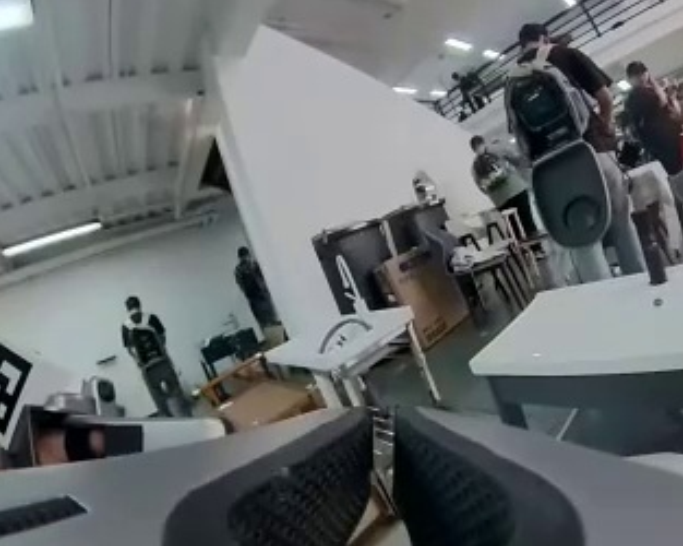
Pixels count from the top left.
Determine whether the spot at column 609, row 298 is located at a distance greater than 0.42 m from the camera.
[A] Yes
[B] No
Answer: A
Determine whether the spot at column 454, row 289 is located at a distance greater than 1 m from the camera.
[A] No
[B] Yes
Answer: B
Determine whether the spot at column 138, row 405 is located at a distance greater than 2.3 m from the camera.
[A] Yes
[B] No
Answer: A
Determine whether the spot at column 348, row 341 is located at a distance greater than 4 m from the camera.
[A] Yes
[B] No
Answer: B
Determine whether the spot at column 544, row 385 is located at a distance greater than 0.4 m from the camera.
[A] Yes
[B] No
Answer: A
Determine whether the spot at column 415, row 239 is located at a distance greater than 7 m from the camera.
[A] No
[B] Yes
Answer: A
